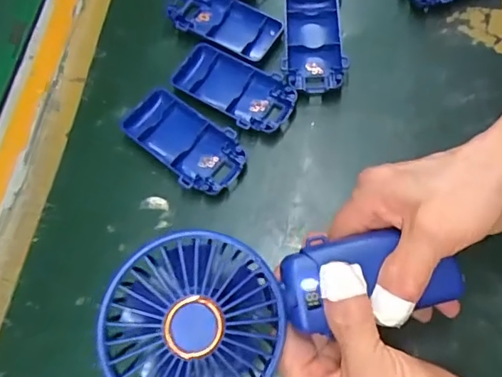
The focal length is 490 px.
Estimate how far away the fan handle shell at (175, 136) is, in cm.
35.9
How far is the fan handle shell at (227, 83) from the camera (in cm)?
37.5
